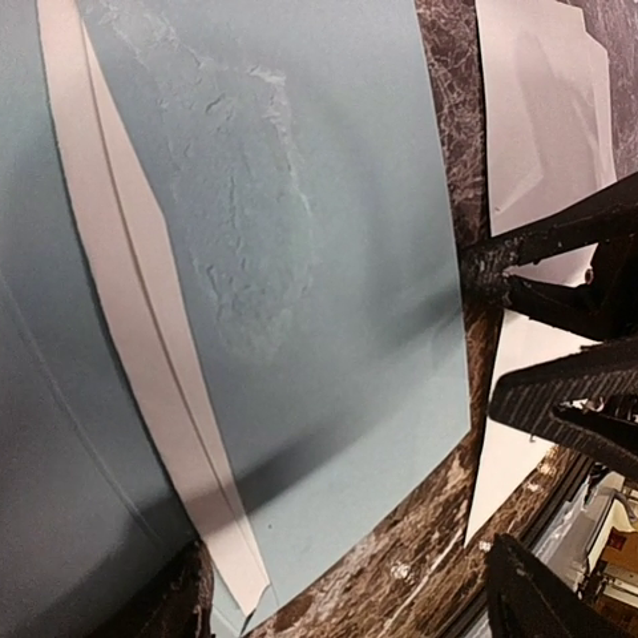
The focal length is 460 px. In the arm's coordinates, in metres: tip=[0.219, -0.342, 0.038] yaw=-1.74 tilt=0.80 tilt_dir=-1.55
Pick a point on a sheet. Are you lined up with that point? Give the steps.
Sheet: pixel (545, 69)
Spot straight below the gripper: (288, 517)
Gap right in the picture ≈ 0.144 m
Gap up in the picture ≈ 0.135 m
Picture right, in the arm's axes = (cos(yaw), sin(yaw)) = (cos(-1.74), sin(-1.74)) = (-0.168, -0.986)
Picture up, in the arm's axes = (-sin(yaw), cos(yaw)) = (0.986, -0.168)
Move = gap right · picture right + gap up · picture up = 0.144 · (-0.168, -0.986) + 0.135 · (0.986, -0.168) = (0.109, -0.165) m
Goal = tip + move = (0.219, -0.342) + (0.109, -0.165) = (0.328, -0.507) m
Distance to move = √(0.109² + (-0.165)²) = 0.198 m
Lined up (within 0.02 m)? 0.198 ≥ 0.02, so no
